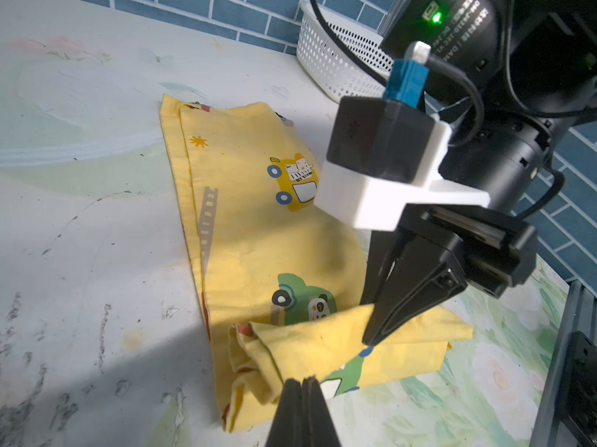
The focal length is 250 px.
Q1. Am I right that pixel (445, 380) is closer to the camera than pixel (156, 267), or not?
A: Yes
B: No
A1. B

Q2. From pixel (249, 316), how far is pixel (315, 429)?
A: 0.070m
B: 0.038m
C: 0.130m
D: 0.239m
A2. C

Q3. nearer the camera? pixel (391, 113) or pixel (456, 383)
A: pixel (456, 383)
B: pixel (391, 113)
A3. B

Q4. Give me the direct distance from pixel (156, 267) to pixel (391, 113).
A: 0.088m
B: 0.377m
C: 0.182m
A4. C

